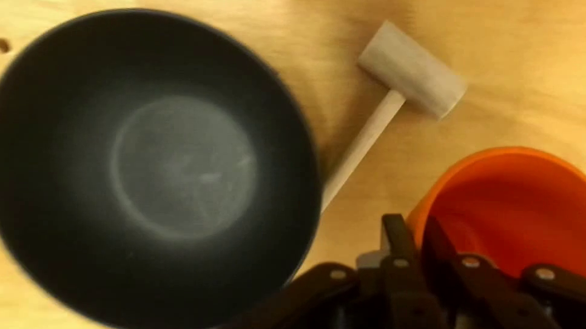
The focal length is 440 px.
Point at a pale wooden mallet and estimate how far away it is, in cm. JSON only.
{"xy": [422, 82], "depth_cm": 26.2}
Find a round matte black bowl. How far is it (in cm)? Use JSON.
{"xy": [150, 171], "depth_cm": 28.9}
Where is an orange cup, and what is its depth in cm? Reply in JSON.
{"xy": [522, 212], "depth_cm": 19.6}
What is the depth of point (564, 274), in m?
0.120
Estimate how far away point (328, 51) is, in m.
0.282
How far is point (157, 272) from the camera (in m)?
0.285
